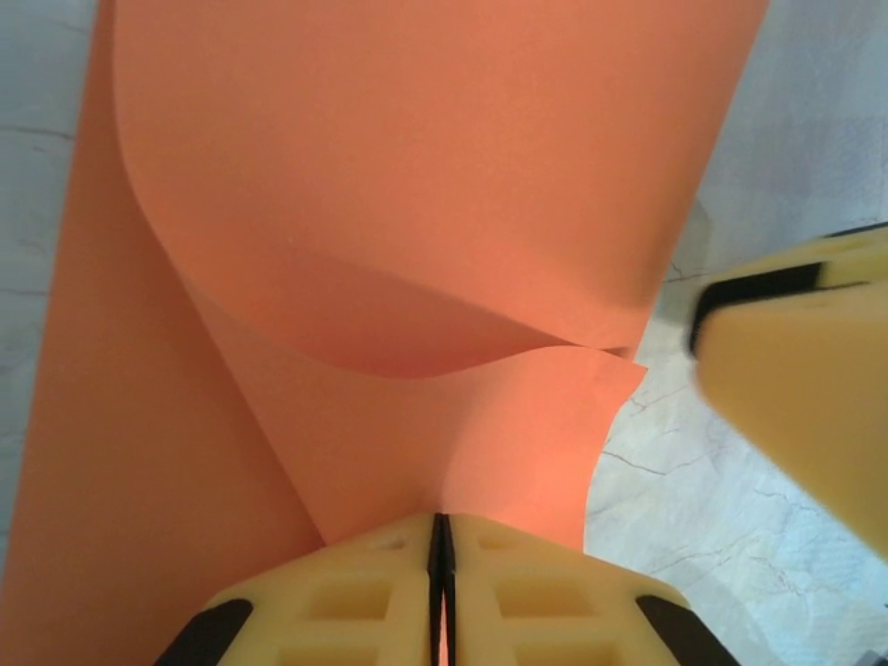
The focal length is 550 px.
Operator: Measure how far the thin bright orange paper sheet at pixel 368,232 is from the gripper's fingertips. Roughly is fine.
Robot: approximately 5cm
